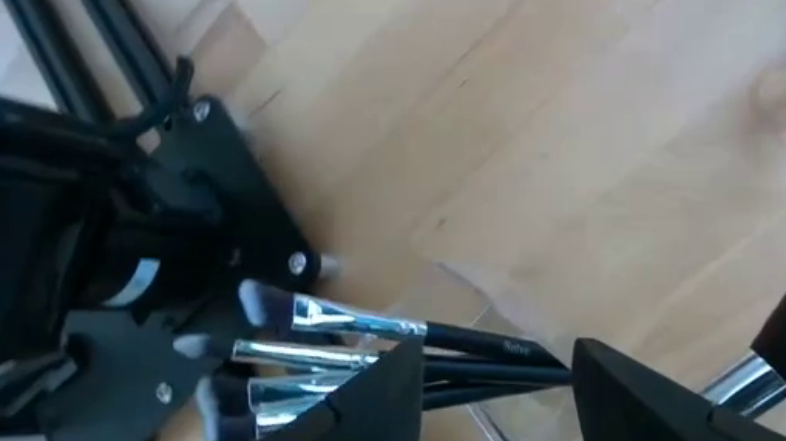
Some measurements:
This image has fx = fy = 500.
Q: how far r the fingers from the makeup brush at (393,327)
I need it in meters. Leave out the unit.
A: 0.044
